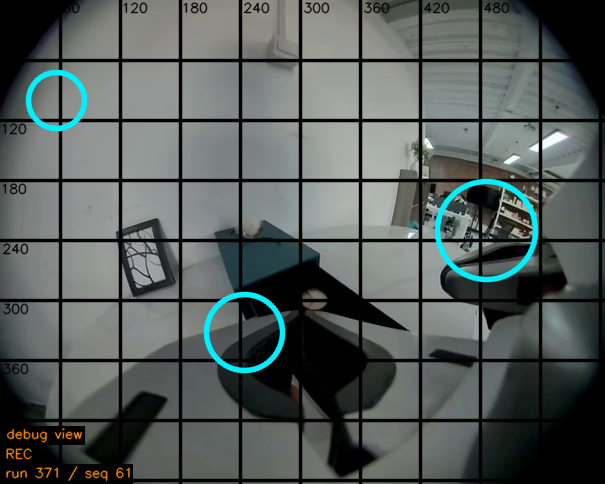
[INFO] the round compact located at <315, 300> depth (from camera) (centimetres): 21.0
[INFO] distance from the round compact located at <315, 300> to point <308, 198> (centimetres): 36.2
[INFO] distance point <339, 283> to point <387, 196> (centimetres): 91.6
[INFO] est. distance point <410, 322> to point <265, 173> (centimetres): 46.2
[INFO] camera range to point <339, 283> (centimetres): 20.7
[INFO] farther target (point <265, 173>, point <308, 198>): point <308, 198>
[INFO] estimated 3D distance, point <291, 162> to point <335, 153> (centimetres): 20.0
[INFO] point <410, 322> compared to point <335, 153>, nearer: point <410, 322>
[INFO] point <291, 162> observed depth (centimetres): 39.6
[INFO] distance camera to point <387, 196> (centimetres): 86.0
